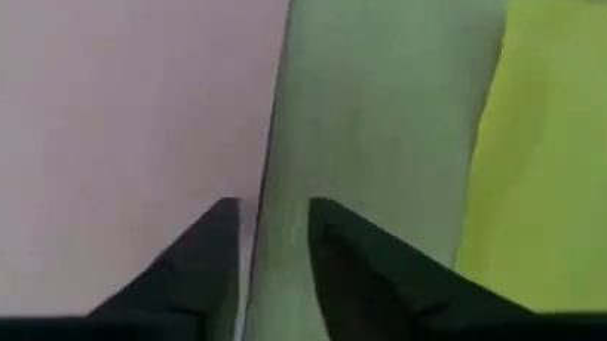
Input: Exercise: find the lateral displacement from the fingertips to the pink sheet near <21, 51>.
1: left: 7.4 centimetres
2: right: 7.4 centimetres
Output: 1
Input: i need the depth for the pink sheet near <21, 51>
1: 8.2 centimetres
2: 14.0 centimetres
3: 2.8 centimetres
4: 4.8 centimetres
Output: 2
Input: sideways move needed to align with the yellow sheet near <585, 232>?
1: right: 8.4 centimetres
2: left: 8.4 centimetres
Output: 1
Input: Measured only along the gripper's pointing direction, how far away from the fingertips is the yellow sheet near <585, 232>?
1: 1.6 centimetres
2: 6.3 centimetres
3: 12.6 centimetres
4: 3.2 centimetres
Output: 1
